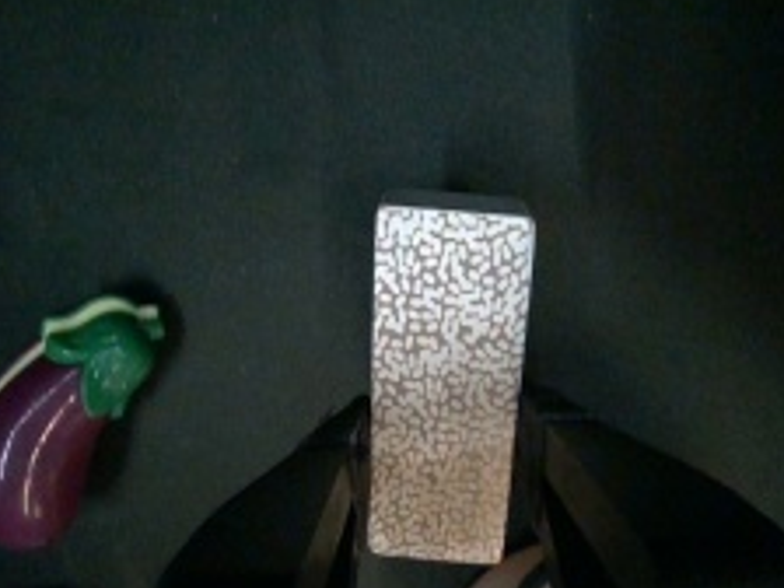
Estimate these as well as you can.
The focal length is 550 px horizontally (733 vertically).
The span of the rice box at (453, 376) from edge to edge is 1.4 in.
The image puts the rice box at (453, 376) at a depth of 5.2 in.
